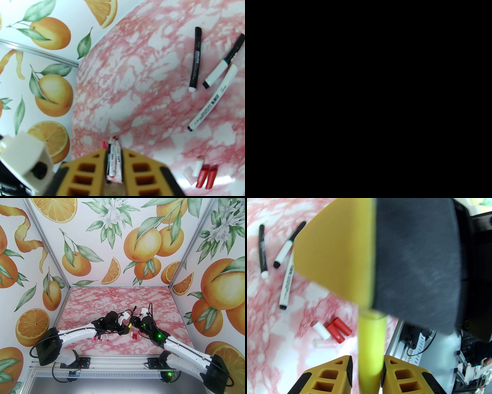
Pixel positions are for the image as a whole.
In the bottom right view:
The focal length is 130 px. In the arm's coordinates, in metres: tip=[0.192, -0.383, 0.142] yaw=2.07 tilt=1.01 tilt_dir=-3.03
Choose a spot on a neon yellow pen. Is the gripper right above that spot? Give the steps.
Neon yellow pen: pixel (371, 335)
Spot straight below the gripper: (359, 356)
Offset right in the picture ≈ -0.007 m (measured in the arm's xy plane; from this camera angle, the point appears right of the landing spot)
Offset up in the picture ≈ 0.013 m
Picture right, in the arm's axes = (cos(yaw), sin(yaw)) = (cos(2.07), sin(2.07)) = (-0.479, 0.878)
Picture up, in the arm's axes = (-sin(yaw), cos(yaw)) = (-0.878, -0.479)
Move = offset right · picture right + offset up · picture up = -0.007 · (-0.479, 0.878) + 0.013 · (-0.878, -0.479) = (-0.008, -0.012) m
New position = tip + move = (0.192, -0.383) + (-0.008, -0.012) = (0.184, -0.395) m
Length of the move = √((-0.008)² + (-0.012)²) = 0.014 m
Lined up (within 0.02 m)? 0.014 < 0.02, so yes
